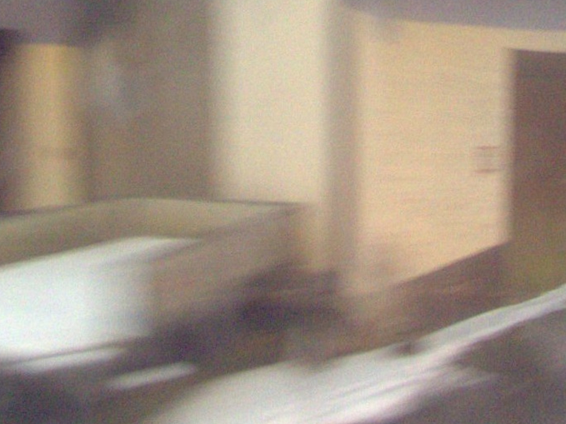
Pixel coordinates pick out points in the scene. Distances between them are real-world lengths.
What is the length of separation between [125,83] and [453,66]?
2.66m

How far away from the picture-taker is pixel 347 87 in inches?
225

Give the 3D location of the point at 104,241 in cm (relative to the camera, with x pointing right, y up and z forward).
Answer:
(-131, -22, 600)

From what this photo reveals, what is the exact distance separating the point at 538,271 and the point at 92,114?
4450 mm

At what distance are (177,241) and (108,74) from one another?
1792mm

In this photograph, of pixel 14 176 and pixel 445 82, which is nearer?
pixel 445 82

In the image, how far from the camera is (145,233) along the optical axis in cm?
638

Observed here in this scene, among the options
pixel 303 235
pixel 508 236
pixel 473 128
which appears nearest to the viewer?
pixel 303 235

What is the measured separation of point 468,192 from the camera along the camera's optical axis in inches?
274

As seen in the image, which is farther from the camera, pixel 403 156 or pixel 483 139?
pixel 483 139

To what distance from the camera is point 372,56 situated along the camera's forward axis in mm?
5637

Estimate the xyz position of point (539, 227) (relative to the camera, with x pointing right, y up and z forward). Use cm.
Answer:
(236, -12, 830)

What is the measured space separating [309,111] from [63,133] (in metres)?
2.41

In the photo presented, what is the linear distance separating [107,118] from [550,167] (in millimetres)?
4280

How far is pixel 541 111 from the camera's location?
8.19 metres

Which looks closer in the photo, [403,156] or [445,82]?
[403,156]

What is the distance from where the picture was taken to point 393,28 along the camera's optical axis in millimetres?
5781

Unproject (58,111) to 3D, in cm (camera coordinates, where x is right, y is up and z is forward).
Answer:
(-197, 85, 707)

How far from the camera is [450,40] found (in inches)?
254

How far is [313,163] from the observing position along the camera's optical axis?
19.6ft

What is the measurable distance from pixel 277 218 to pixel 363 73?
3.65 ft

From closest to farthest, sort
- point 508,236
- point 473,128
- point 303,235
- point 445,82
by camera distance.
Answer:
point 303,235, point 445,82, point 473,128, point 508,236

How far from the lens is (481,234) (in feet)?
23.7
